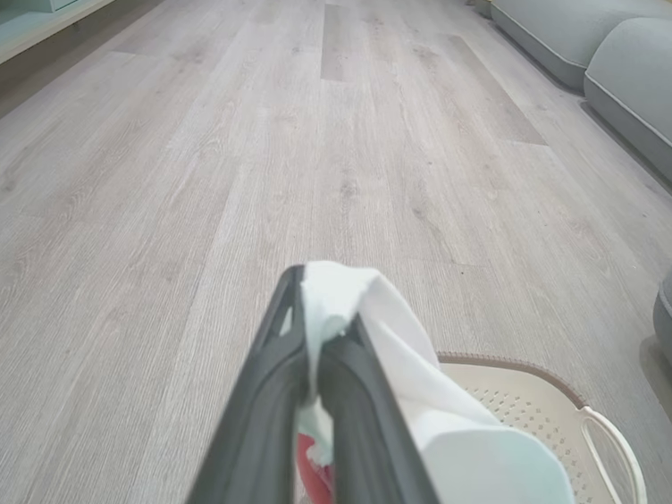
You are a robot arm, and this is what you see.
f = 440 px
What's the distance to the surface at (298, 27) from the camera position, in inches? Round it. Close to 81 inches.
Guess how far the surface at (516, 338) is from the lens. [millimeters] About 765 millimeters.
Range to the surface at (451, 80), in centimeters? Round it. Roughly 177 centimeters.
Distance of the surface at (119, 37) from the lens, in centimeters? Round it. Its depth is about 162 centimeters.
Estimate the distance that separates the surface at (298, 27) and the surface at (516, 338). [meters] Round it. The distance is about 1.88 meters.
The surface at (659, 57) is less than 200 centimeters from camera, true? yes
